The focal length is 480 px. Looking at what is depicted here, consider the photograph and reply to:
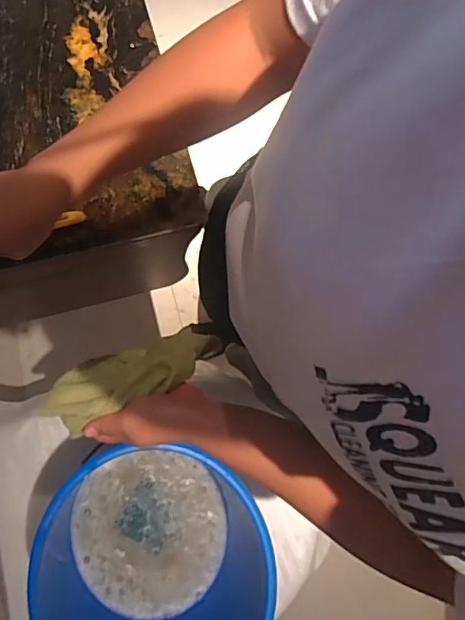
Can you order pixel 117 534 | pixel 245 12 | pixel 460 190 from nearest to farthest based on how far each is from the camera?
pixel 460 190 → pixel 245 12 → pixel 117 534

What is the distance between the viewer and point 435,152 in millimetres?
190

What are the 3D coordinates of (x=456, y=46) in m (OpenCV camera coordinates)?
(0.082, -0.099, 0.177)

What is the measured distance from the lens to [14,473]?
0.77 metres

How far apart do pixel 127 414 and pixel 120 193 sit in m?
0.21

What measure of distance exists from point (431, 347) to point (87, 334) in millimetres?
1166

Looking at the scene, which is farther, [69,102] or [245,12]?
[69,102]

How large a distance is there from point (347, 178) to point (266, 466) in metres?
0.29

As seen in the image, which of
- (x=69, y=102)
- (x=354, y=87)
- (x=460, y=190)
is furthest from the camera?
(x=69, y=102)

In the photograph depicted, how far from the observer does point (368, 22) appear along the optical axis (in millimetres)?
197

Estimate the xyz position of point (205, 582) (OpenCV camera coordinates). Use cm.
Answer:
(-4.8, 34.9, 73.6)

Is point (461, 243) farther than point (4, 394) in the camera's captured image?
No

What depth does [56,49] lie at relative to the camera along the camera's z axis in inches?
18.41

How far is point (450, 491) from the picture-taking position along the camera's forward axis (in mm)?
225

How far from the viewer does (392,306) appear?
212 mm

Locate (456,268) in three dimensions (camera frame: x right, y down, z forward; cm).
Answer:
(8.0, -1.9, 19.3)

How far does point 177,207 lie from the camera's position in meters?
0.48

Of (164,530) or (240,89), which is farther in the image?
(164,530)

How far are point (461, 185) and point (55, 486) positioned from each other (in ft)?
2.52

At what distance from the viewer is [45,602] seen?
23.23 inches

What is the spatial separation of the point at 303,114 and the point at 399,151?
0.05 meters

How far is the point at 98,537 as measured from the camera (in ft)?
2.34
